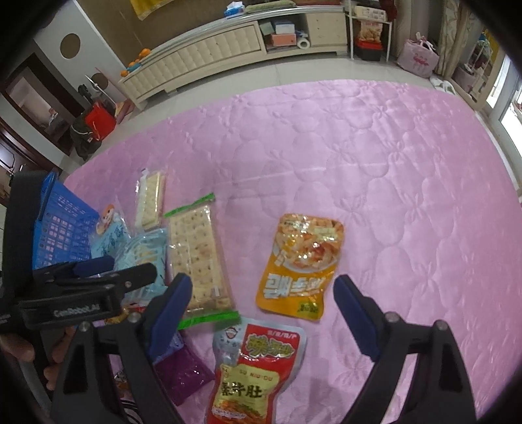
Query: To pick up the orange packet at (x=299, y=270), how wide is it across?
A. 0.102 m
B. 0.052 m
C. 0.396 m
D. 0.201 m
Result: B
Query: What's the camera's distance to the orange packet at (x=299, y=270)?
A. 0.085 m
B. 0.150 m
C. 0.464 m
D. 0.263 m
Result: B
